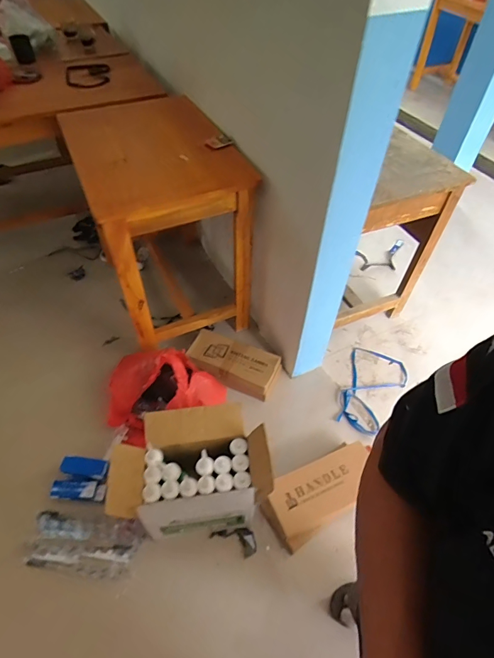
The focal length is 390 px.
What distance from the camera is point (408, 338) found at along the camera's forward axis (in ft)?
5.940

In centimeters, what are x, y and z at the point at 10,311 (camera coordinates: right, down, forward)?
(-118.5, -8.7, 197.7)

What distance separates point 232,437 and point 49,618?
75.4 cm

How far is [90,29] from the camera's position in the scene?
1.893 m

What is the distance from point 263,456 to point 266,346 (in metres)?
0.747

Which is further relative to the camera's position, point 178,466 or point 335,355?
point 335,355

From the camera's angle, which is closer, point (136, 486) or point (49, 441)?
point (136, 486)

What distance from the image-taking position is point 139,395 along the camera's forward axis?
1406 millimetres

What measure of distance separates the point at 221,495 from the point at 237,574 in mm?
364

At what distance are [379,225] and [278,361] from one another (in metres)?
0.612

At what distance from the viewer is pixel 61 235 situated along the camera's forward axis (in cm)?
212.6

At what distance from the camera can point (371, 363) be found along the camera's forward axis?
1.685 meters

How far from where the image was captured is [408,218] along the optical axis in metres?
1.389

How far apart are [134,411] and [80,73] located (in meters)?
1.448

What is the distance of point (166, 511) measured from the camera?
1.007 m

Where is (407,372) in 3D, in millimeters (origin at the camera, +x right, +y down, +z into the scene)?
(687, 184, 1683)

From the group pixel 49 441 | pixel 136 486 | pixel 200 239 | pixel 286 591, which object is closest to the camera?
pixel 136 486

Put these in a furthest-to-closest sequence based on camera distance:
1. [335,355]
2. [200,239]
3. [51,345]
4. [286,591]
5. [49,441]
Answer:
[200,239], [51,345], [335,355], [49,441], [286,591]

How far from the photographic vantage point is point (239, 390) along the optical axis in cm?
152.1

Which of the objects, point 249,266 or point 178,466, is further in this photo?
point 249,266

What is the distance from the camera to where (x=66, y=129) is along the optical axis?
1304 mm

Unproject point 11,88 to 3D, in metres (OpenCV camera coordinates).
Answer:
(-0.968, -0.991, 1.618)

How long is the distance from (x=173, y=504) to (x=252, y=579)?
408 millimetres
